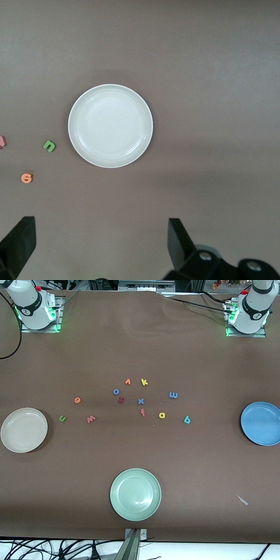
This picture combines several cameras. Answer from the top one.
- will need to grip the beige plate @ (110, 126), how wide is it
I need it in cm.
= 20.0
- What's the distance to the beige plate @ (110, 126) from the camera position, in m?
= 0.548
